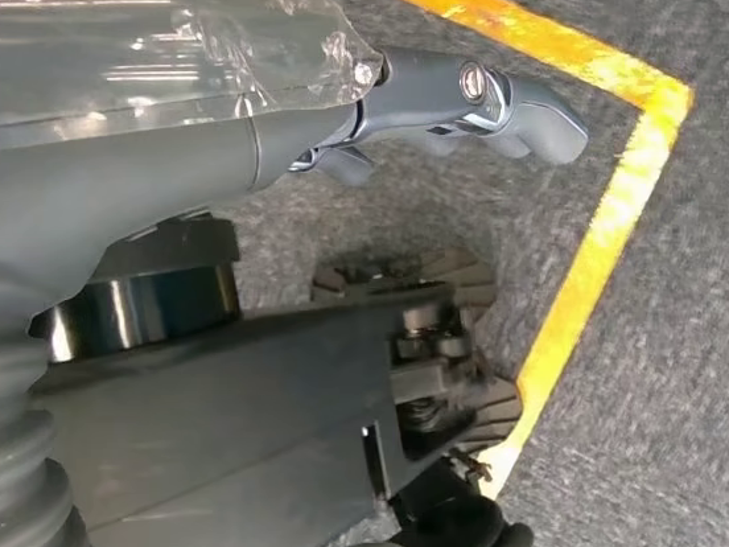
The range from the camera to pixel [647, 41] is 43.5cm.
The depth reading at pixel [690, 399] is 46.3cm.
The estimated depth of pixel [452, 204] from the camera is 50.5cm.
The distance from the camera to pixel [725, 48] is 41.8cm.
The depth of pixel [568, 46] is 45.6cm.
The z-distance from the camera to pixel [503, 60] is 47.4cm.
